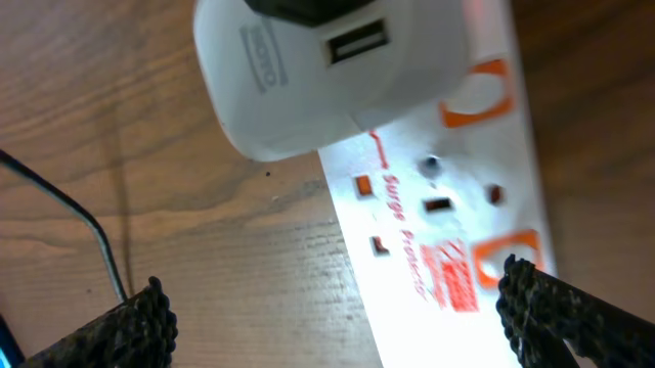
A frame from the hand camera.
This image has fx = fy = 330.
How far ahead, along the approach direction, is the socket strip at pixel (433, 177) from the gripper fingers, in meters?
Roughly 0.023 meters.

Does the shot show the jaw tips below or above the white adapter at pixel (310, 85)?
In the shot, the jaw tips are below the white adapter at pixel (310, 85).

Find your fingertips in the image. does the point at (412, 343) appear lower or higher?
The point at (412, 343) is lower in the image.

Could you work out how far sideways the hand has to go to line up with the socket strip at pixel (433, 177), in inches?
From here, 1.3 inches to the right.

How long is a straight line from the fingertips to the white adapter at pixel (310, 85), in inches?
About 2.4 inches from the white adapter at pixel (310, 85).

